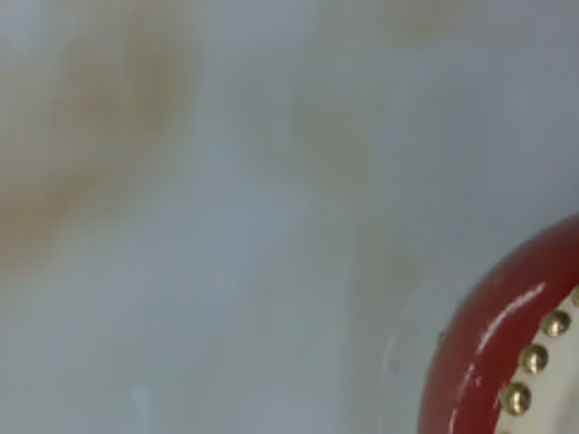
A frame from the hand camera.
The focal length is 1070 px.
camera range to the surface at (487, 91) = 0.422 m
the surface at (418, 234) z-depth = 0.418 m
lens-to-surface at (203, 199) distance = 0.412 m
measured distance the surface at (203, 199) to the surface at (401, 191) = 0.076 m
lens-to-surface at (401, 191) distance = 0.418 m
